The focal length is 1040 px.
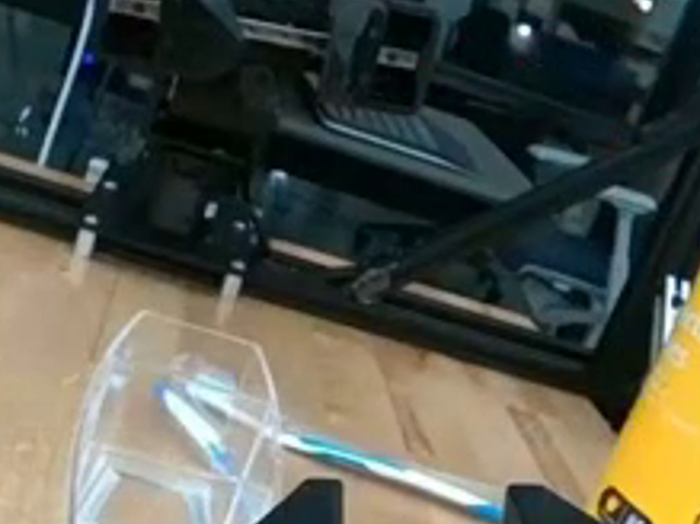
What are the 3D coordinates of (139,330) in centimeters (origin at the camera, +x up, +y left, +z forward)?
(-4.2, 12.9, 62.6)

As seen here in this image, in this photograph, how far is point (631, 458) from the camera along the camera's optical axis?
52.6 centimetres

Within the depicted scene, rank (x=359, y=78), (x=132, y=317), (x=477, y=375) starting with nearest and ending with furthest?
(x=359, y=78)
(x=132, y=317)
(x=477, y=375)

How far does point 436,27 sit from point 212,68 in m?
0.13

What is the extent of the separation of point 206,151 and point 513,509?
651mm

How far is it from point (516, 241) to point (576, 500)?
0.730 feet

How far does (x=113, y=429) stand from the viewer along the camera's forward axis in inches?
19.52

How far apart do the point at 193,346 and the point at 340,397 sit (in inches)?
3.76

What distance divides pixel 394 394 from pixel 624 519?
0.641ft

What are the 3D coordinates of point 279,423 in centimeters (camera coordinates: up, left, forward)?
(-8.9, 3.9, 55.9)

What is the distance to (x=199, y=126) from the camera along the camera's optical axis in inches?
28.61

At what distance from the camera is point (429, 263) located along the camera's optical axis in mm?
781

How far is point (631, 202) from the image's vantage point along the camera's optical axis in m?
0.79

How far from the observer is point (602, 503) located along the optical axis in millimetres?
537

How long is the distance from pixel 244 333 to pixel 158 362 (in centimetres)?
11.0

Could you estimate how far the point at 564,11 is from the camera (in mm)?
3391

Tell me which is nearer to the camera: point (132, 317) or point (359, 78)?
point (359, 78)

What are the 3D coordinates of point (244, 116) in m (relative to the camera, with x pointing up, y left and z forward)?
(0.098, 0.073, 0.718)

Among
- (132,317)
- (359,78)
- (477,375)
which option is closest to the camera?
(359,78)

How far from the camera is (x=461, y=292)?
0.86 metres

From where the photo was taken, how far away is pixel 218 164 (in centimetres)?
73.6

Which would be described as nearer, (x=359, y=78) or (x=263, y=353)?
(x=359, y=78)

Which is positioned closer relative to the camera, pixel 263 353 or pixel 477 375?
pixel 263 353
